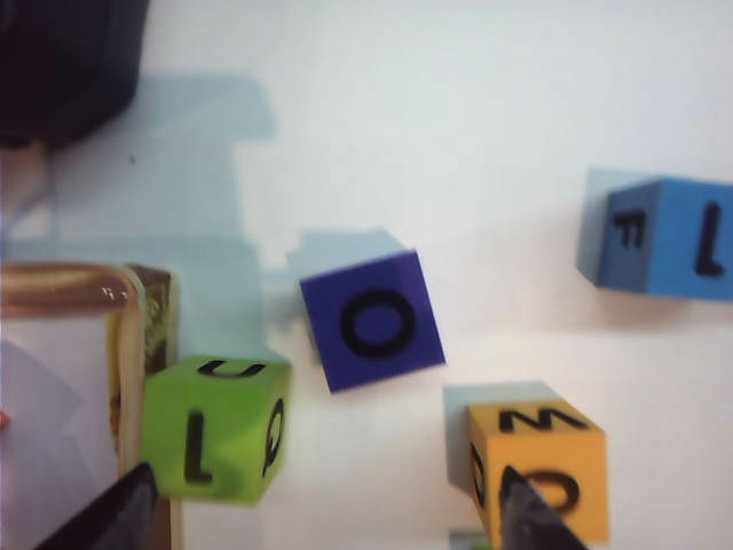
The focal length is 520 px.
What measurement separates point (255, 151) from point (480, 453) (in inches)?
7.13

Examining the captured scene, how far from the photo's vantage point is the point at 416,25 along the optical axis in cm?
25.9

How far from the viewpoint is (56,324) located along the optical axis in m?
0.27

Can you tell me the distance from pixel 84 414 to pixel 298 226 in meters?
0.15

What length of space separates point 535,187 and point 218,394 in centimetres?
17.9

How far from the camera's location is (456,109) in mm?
260

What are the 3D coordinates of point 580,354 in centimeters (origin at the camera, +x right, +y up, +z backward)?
(10.4, -4.0, -26.7)

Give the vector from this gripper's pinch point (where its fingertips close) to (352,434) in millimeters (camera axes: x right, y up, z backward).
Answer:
(-3, -44, -175)

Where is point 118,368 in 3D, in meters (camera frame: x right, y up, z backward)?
(-0.110, -0.039, -0.223)

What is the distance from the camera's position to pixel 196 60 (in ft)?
0.86

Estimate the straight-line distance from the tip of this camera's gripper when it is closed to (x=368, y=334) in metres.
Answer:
0.12

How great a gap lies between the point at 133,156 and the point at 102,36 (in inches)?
2.35

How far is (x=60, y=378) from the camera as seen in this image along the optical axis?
269 millimetres

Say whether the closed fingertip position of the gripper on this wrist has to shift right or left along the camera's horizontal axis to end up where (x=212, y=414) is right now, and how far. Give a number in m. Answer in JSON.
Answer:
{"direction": "left", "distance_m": 0.058}

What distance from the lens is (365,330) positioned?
8.47 inches

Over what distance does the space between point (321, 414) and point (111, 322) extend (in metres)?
0.11

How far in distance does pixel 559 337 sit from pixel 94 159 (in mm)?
252

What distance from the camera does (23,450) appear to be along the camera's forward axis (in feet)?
0.89

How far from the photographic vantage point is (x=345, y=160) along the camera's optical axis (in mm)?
262

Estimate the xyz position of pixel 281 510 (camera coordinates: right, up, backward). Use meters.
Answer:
(-0.050, -0.123, -0.273)

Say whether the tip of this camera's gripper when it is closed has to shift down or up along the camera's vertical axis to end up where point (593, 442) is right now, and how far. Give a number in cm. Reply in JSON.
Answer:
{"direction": "down", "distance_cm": 3.2}

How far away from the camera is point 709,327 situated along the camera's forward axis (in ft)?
0.87
